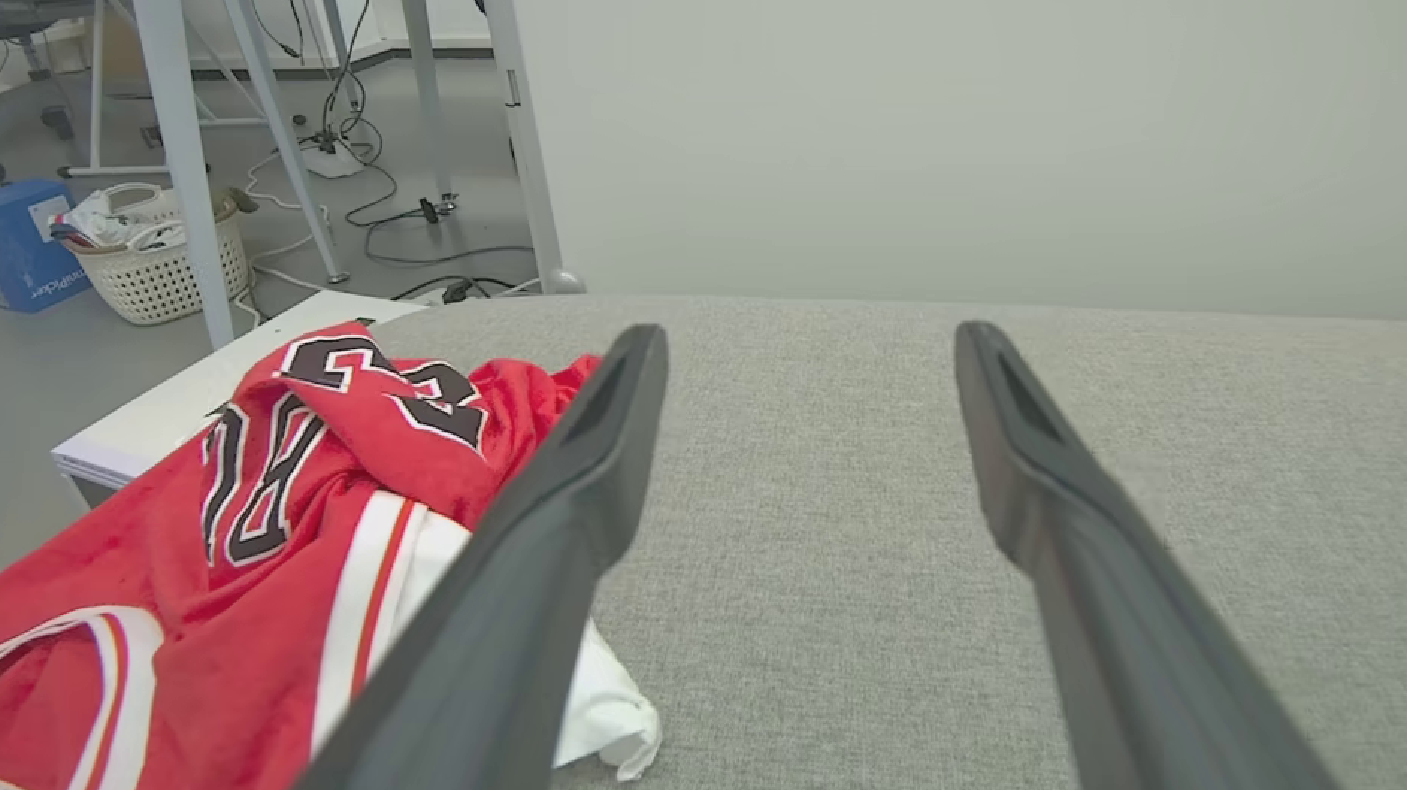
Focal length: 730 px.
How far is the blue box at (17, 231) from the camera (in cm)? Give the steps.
Physical size ≈ 22.3 cm
Edges: (2, 186), (44, 306)
Size in the image = sqrt((44 - 2)^2 + (306 - 186)^2) = 127 px
Depth = focal length * physical size / size in the image = 730 * 22.3 / 127 = 128.2 cm
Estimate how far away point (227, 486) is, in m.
0.256
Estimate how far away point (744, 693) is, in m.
0.243
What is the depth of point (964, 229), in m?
0.687
